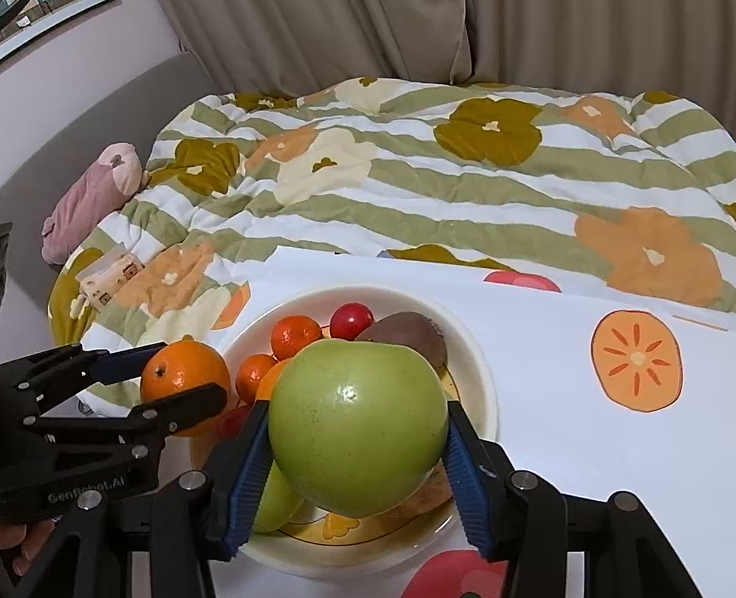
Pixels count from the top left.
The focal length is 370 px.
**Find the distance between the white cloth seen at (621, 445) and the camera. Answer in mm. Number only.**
176

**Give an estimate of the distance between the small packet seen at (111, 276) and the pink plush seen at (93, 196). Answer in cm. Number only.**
29.5

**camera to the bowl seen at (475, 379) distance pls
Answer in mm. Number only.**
203

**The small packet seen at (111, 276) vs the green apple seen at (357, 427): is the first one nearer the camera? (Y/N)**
N

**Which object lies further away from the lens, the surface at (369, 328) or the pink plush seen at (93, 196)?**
pink plush seen at (93, 196)

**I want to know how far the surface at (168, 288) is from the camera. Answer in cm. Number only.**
68.6

